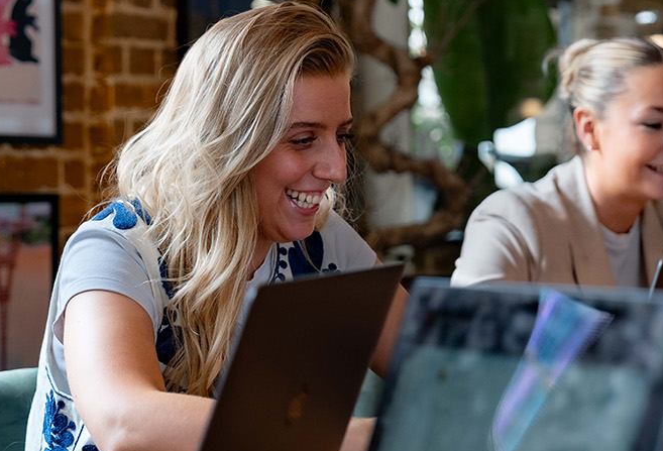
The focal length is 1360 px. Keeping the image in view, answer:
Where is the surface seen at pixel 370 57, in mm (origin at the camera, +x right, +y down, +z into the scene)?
(151, -651, 5251)

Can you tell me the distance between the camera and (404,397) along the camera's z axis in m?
1.00

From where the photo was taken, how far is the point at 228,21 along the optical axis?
7.02 feet

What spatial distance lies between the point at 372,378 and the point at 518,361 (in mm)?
1504

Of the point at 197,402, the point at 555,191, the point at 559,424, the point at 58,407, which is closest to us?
the point at 559,424

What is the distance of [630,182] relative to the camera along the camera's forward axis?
3057mm

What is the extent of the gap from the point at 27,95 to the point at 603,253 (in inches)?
75.1

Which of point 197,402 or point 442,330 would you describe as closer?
point 442,330

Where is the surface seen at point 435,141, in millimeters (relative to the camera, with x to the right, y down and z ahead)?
(397, -321, 5223)

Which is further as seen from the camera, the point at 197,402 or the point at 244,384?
the point at 197,402

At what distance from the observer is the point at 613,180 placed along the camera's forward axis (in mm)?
3071

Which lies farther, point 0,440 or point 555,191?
point 555,191

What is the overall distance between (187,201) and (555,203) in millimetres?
1239

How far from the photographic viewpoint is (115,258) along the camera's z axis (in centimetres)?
188

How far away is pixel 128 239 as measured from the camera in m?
1.94

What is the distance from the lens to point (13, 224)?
398 cm

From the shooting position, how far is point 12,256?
13.0 feet

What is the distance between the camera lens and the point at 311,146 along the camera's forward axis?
2.10 meters

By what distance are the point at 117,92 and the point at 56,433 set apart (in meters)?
2.53

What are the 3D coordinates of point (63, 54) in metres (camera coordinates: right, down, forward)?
(-0.84, -0.53, 4.22)

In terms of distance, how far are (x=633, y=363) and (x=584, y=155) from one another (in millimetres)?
2380

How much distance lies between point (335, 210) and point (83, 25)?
2.03m

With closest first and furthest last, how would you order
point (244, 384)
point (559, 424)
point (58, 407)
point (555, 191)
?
point (559, 424), point (244, 384), point (58, 407), point (555, 191)
